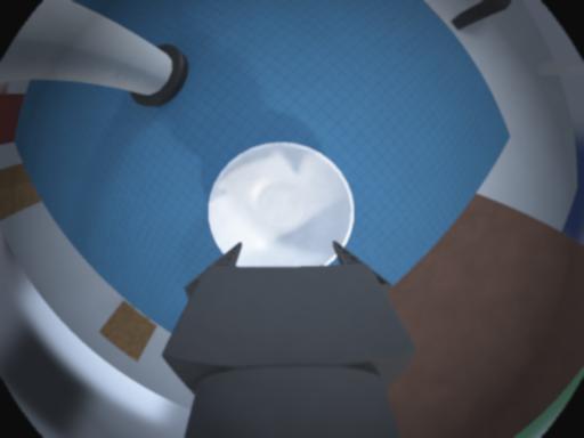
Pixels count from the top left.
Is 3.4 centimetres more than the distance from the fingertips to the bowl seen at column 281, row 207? Nope.
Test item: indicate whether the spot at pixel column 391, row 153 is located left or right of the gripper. Right.
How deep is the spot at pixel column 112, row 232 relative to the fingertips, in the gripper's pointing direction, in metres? 0.084 metres.
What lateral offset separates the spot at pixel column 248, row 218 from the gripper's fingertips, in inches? 1.9 inches to the left.
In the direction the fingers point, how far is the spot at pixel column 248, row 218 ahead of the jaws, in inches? 3.1 inches.
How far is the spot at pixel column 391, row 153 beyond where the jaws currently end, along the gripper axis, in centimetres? 8.9 centimetres.
